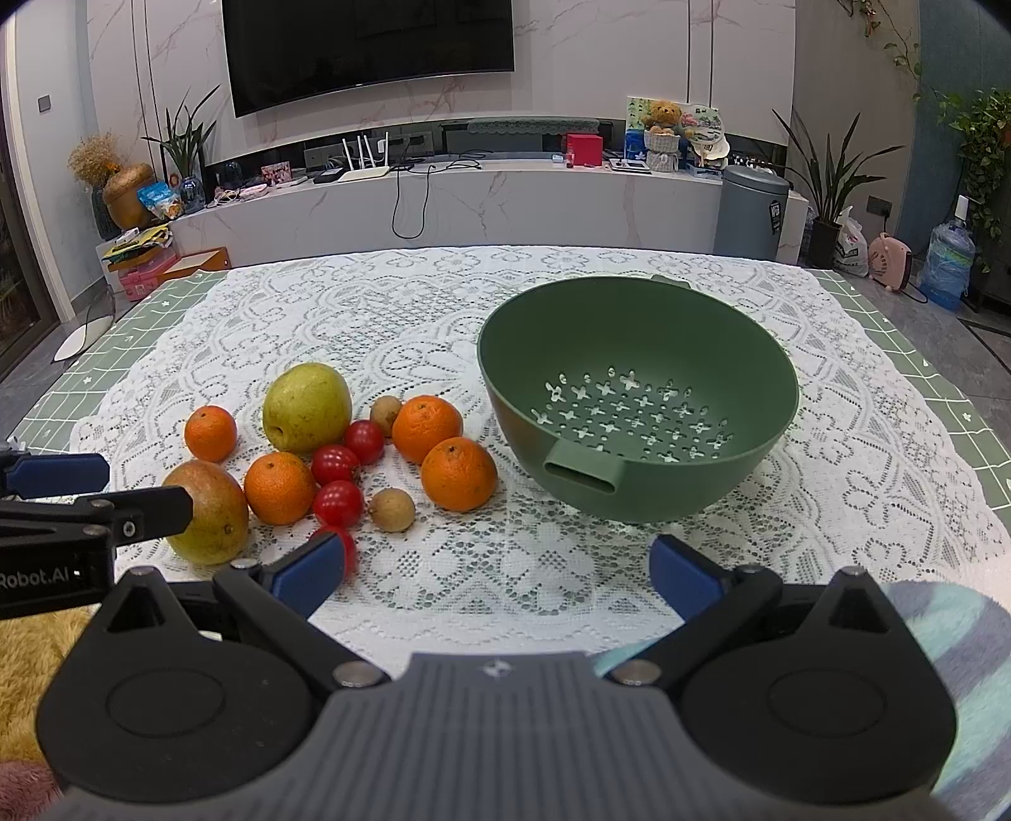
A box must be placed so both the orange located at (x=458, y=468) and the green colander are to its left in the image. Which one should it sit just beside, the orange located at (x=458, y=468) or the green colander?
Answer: the green colander
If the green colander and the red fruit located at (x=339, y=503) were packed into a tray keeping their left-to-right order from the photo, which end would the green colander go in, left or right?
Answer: right
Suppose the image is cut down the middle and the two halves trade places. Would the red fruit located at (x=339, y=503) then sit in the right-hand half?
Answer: yes
